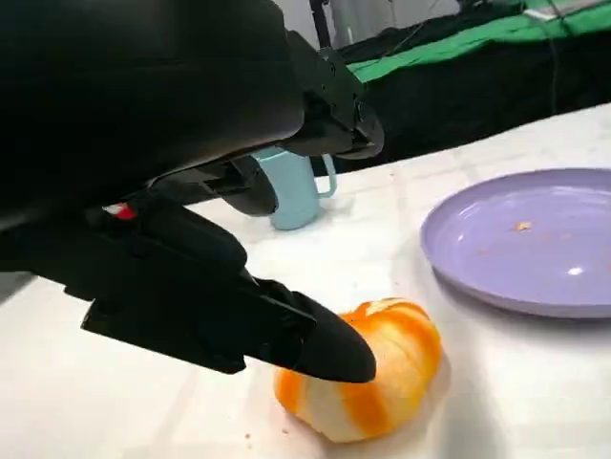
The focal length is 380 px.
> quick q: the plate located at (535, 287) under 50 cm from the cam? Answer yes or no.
yes
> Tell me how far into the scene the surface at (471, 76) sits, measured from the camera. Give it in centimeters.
77.4 cm
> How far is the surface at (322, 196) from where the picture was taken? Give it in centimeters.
48.0 cm
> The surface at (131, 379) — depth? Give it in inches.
12.0 in
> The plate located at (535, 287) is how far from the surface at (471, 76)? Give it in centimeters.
64.9 cm
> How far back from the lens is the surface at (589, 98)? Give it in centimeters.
77.4 cm
